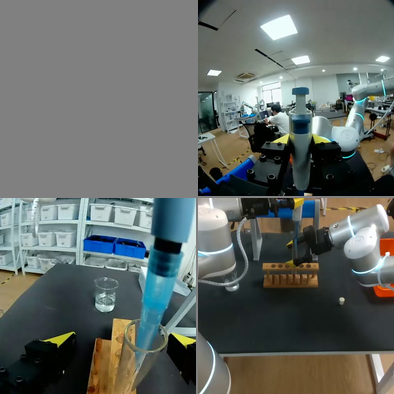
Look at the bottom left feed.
Q: How far is the spot at pixel (43, 211) from me, looking through this camera in feet? Round it. Spell it out.
A: Five feet.
Q: Which of these is closer to the viewer: the spot at pixel (61, 226) or the spot at pixel (60, 311)?
A: The spot at pixel (60, 311).
Q: Depth ordering question: the spot at pixel (41, 287) in front of the spot at pixel (188, 282) relative to the camera? Yes or no?
A: Yes.
Q: Answer this for the image: the spot at pixel (110, 210) closer to the camera than the spot at pixel (81, 279)? Yes or no?
A: No.
Q: From the spot at pixel (43, 211), how far is the spot at pixel (188, 282) in feet? Round it. Spell it out.
A: Ten feet.
Q: Estimate the real-world distance between the spot at pixel (81, 279) and the spot at pixel (61, 226). Answer in feet. Round it. Spell it out.
A: Seven feet.
